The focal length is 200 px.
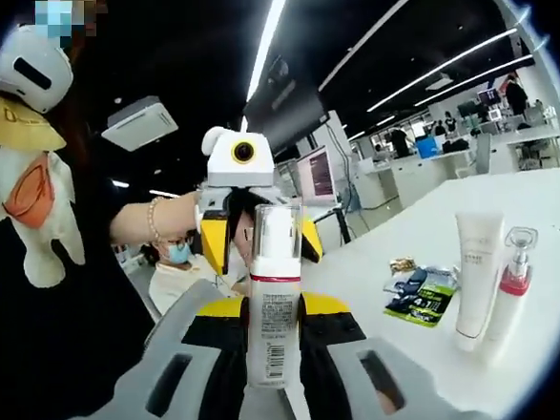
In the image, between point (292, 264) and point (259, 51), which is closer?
point (292, 264)

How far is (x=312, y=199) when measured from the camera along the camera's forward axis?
953 millimetres

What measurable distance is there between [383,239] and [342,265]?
0.182 m

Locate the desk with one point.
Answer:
[544, 196]

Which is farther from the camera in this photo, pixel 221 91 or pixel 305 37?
pixel 221 91

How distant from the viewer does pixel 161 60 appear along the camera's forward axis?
1.533 m

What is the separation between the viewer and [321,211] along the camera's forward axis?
0.783m

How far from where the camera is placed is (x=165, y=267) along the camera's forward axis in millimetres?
712

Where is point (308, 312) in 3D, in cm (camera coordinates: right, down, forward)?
(1.4, 4.9, 8.7)

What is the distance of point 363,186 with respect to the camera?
3.643 m

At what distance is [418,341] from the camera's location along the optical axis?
195 mm

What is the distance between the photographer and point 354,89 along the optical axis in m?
3.718

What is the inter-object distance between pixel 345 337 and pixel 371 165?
3996 mm

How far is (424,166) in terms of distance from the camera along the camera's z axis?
2146 millimetres

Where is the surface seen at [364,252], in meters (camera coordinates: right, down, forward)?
(0.264, 0.132, 0.578)

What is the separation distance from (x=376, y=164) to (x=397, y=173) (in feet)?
3.423

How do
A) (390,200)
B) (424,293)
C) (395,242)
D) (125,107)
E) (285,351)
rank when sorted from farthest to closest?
(390,200), (125,107), (395,242), (424,293), (285,351)

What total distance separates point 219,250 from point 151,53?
251.2 centimetres
